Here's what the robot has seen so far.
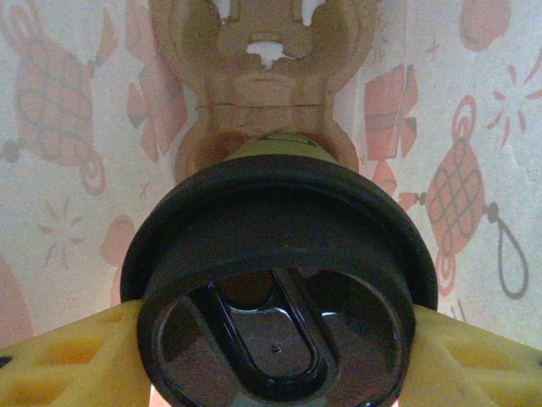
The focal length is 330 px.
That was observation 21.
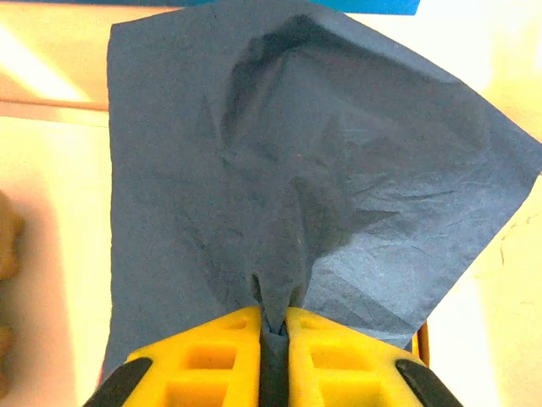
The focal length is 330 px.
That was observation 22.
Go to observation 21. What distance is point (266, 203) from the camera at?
roughly 7.7 cm
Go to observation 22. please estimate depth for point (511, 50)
roughly 21.3 cm
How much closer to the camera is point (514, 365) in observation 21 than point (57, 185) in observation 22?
28.7 cm
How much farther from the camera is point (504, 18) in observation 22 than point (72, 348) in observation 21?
12.1 cm
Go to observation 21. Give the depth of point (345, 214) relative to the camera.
roughly 8.0 cm
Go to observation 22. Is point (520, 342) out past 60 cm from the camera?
no
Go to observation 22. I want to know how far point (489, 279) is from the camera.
roughly 27.5 cm
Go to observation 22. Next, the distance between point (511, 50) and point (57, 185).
roughly 41.6 cm
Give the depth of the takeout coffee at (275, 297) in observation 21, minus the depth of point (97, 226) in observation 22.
-25.5 cm
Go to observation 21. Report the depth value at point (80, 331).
roughly 7.4 cm
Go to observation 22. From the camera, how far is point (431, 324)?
roughly 27.1 cm
